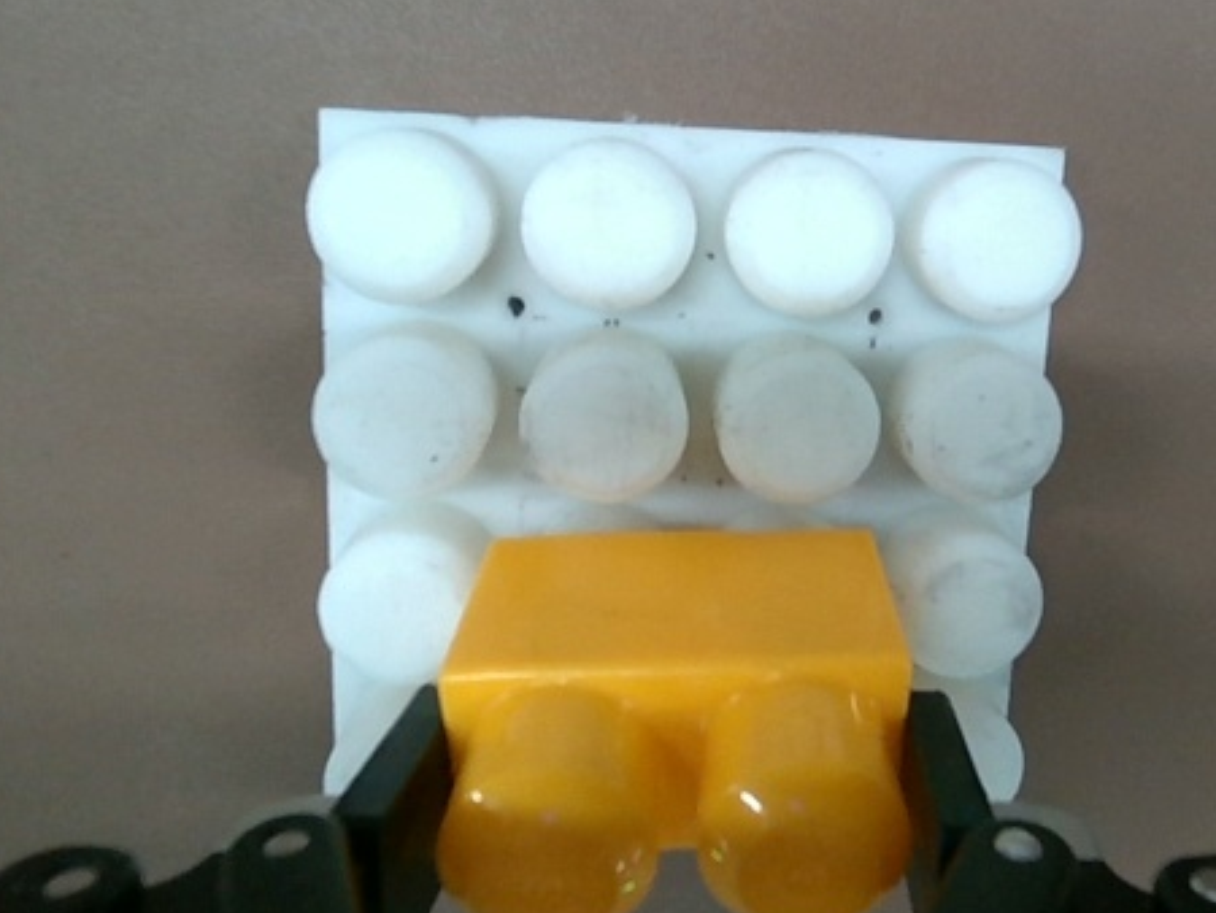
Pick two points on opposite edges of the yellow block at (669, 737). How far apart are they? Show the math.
Actual size: about 5.9 cm
Edge pixels: (453, 740), (899, 734)
Size in pixels = sqrt((899 - 453)^2 + (740 - 734)^2) = 446 px
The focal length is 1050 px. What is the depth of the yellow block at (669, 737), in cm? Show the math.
Distance from the camera = focal length * actual size / size in pixels = 1050 * 5.9 / 446 = 13.9 cm
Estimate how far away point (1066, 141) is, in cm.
19.3
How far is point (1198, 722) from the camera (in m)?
0.219
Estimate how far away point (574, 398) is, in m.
0.170
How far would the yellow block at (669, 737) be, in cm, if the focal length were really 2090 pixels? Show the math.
Distance from the camera = focal length * actual size / size in pixels = 2090 * 5.9 / 446 = 27.6 cm
